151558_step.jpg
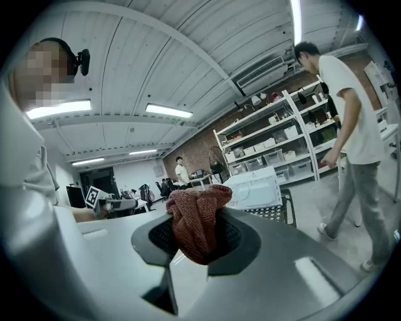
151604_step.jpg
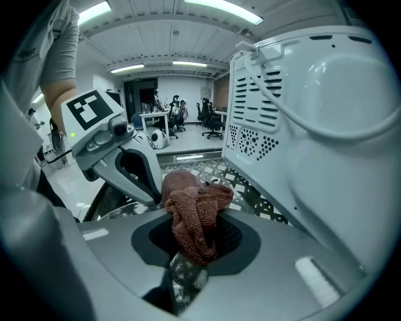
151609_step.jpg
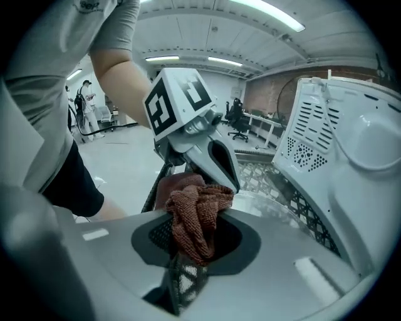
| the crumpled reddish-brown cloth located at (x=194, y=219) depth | 0.07 meters |
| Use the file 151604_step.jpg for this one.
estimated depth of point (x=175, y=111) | 2.93 meters |
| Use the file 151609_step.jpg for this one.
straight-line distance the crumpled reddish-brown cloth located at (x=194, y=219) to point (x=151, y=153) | 1.71 meters |
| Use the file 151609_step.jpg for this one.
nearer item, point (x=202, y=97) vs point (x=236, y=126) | point (x=202, y=97) |
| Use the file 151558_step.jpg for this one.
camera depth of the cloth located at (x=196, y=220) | 0.08 meters |
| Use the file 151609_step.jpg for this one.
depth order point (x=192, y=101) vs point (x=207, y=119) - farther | point (x=207, y=119) |
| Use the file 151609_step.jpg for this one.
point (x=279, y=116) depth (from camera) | 2.01 meters |
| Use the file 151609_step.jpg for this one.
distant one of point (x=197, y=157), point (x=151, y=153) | point (x=151, y=153) |
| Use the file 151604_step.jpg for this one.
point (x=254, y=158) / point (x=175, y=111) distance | 3.33 meters |
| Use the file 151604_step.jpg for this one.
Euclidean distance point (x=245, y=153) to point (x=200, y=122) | 4.93 meters |
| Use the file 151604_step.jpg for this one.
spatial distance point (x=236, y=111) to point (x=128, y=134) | 0.20 meters |
